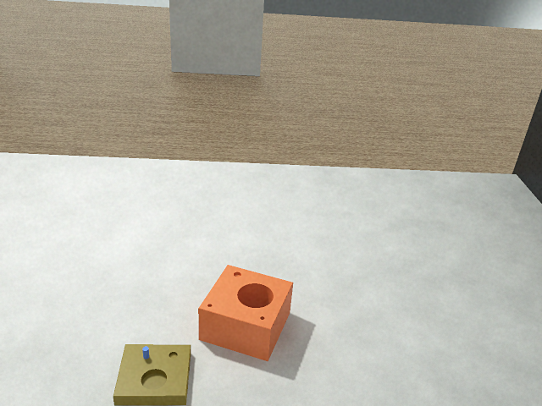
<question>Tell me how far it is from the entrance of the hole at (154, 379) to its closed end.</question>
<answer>0.006 meters.</answer>
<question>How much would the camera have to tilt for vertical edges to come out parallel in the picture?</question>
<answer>32°.</answer>
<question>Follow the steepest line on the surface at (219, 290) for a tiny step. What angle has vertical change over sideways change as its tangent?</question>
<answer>0°.</answer>
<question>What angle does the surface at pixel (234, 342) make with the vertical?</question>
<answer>0°.</answer>
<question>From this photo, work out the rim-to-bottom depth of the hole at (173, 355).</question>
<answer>0.003 meters.</answer>
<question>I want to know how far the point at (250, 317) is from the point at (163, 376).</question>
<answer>0.098 meters.</answer>
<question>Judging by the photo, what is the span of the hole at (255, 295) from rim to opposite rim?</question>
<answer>0.037 meters.</answer>
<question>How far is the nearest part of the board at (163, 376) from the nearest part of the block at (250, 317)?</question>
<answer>0.019 meters.</answer>
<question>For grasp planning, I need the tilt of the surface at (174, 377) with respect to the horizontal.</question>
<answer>0°.</answer>
